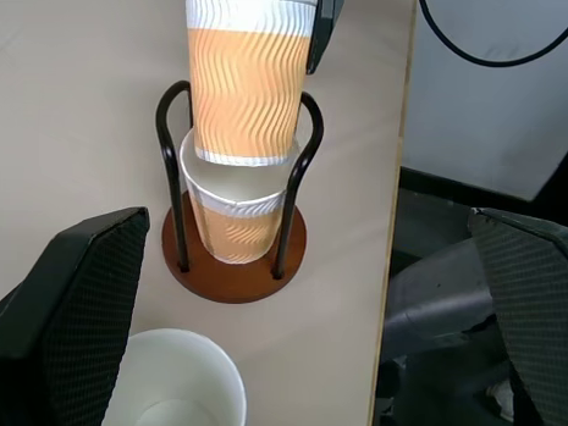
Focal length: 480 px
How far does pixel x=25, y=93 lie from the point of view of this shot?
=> 41.6 cm
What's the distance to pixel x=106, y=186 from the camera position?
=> 36.7 cm
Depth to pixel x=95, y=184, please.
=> 36.7 cm
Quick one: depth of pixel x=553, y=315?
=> 7.9 cm
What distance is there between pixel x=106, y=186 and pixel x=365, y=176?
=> 20.8 cm
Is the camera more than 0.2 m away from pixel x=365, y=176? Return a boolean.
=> true
